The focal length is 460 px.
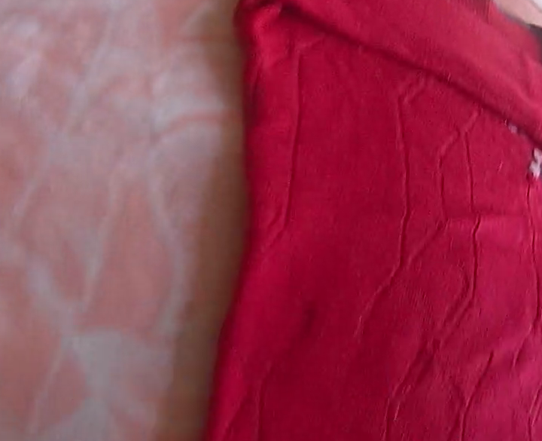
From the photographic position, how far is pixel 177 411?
13.8 cm

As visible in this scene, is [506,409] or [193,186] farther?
[506,409]

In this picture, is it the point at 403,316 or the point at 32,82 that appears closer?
the point at 32,82

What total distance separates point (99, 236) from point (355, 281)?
0.098 meters

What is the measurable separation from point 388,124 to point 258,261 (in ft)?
0.357

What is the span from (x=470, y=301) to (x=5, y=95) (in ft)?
0.724

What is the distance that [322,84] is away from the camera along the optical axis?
0.216m

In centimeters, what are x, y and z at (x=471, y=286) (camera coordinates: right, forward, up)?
(9.8, 21.0, -2.8)

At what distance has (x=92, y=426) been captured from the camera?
0.410ft

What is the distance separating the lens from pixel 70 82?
16.5cm

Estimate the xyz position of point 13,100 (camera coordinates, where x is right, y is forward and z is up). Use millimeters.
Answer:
(-95, 153, 51)

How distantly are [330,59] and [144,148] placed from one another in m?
0.113

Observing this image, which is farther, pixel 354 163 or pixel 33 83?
pixel 354 163

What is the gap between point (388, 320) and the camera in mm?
180

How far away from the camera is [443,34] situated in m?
0.279

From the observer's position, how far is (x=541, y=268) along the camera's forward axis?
244mm

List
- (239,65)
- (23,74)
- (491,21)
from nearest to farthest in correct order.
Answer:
(23,74) < (239,65) < (491,21)

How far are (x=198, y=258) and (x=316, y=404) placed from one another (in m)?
0.066

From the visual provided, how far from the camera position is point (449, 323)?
0.641 feet

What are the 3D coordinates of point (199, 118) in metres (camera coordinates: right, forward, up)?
(-0.028, 0.181, 0.042)

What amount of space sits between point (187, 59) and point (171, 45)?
0.010 meters

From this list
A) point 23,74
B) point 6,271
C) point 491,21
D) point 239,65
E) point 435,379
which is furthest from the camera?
point 491,21

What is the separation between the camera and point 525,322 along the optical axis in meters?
0.221
